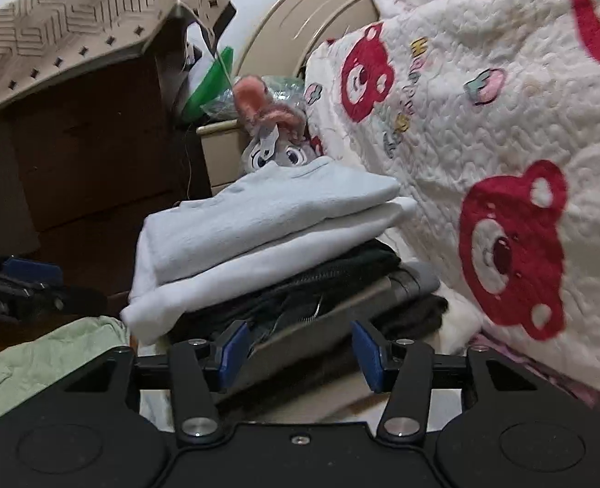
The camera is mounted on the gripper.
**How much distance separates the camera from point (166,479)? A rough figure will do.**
4 cm

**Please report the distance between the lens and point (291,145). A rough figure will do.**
79 cm

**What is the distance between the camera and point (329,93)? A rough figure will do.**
81 cm

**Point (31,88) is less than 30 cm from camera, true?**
no

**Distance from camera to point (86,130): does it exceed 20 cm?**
yes

